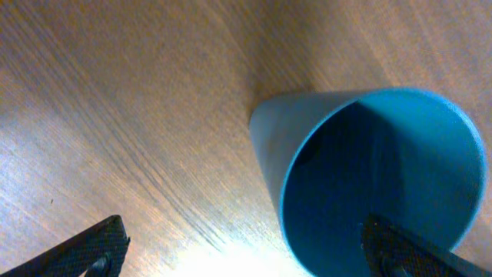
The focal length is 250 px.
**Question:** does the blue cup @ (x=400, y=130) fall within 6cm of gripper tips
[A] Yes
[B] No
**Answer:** [B] No

